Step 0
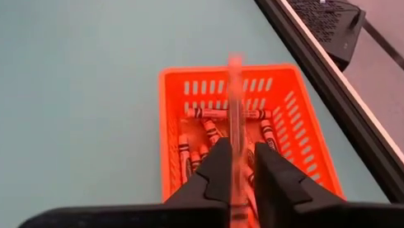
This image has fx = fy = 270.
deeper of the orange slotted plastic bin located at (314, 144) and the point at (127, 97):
The point at (127, 97)
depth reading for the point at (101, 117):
24.6 centimetres
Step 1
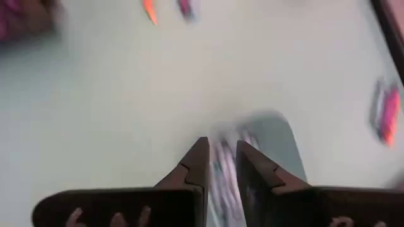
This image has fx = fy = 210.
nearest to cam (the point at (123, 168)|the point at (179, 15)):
The point at (123, 168)
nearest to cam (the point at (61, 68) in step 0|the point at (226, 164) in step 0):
The point at (226, 164) in step 0
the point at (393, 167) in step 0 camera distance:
22.9 centimetres
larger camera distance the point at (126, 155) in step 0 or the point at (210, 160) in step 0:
The point at (126, 155) in step 0
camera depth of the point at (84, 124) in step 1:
20.5 centimetres
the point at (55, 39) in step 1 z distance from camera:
20.8 centimetres
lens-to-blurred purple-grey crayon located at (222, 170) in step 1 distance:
23.4 centimetres
